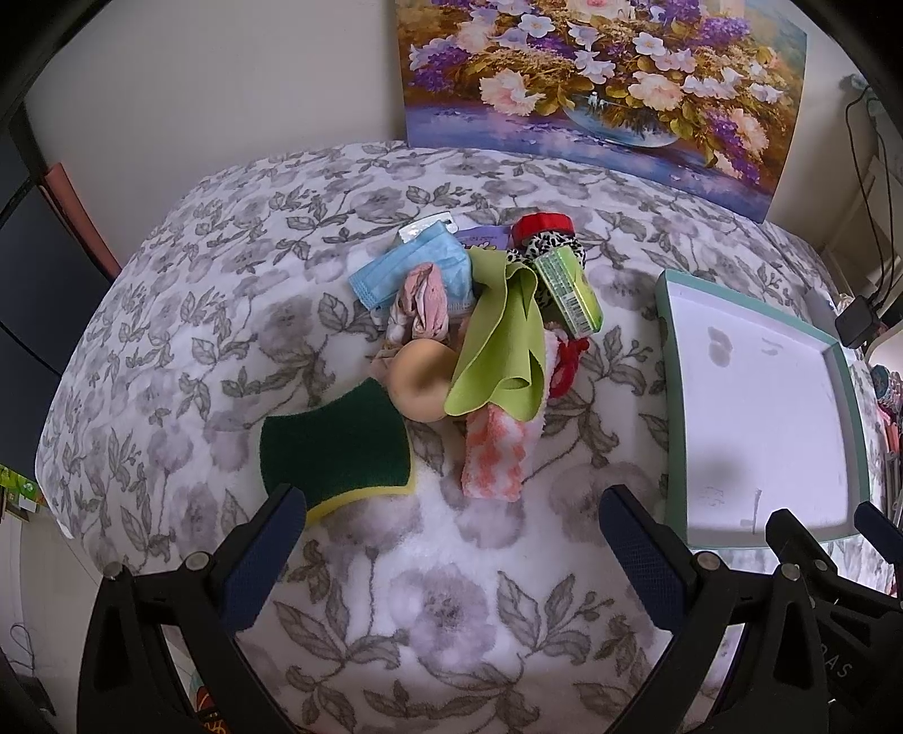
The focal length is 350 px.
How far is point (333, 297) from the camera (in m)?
0.294
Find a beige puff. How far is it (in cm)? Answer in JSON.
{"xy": [418, 380], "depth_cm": 19.7}
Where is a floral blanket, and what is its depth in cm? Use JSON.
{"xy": [437, 610], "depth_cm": 17.8}
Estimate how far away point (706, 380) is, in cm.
23.1
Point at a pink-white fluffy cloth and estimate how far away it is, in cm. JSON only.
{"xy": [500, 444], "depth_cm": 17.0}
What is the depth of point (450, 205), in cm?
34.6
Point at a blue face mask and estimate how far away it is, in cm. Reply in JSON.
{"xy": [377, 281], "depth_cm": 24.7}
